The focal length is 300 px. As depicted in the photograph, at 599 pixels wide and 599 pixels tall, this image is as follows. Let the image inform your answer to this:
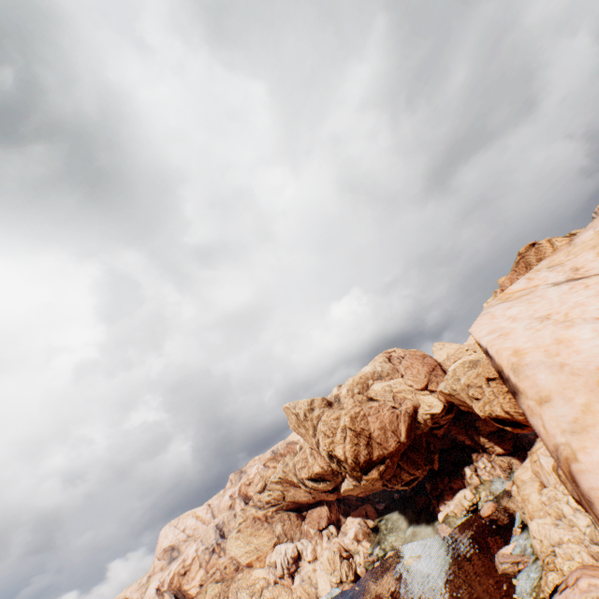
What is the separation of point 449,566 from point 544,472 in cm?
2781

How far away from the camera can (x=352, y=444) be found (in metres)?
69.4

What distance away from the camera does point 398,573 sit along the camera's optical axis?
6612 cm

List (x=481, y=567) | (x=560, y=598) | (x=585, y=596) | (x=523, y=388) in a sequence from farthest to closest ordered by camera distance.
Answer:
(x=481, y=567)
(x=560, y=598)
(x=585, y=596)
(x=523, y=388)

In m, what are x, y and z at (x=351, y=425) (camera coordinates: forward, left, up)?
(70.56, -12.24, -29.66)

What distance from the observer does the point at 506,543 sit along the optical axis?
52625mm

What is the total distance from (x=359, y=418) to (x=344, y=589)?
44.1m

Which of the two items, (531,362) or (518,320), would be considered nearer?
(531,362)

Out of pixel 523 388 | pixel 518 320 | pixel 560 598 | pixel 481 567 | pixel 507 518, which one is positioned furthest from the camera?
pixel 507 518

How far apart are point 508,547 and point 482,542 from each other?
8.29 m

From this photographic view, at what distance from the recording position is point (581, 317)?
6.38 m

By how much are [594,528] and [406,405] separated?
3947 cm

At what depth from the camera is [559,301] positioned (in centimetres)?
739

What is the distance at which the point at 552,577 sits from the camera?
3703 cm

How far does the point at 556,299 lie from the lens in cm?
758

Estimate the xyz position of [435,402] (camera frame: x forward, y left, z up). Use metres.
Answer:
(77.44, -35.21, -26.74)

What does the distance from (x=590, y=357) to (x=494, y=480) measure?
93668mm

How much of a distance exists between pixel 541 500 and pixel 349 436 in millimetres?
35458

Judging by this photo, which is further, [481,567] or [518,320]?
[481,567]

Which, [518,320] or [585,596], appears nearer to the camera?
[518,320]

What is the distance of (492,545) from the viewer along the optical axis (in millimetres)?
54562

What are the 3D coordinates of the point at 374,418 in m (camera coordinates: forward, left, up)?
(71.81, -18.07, -28.61)

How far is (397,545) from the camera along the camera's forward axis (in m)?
79.1
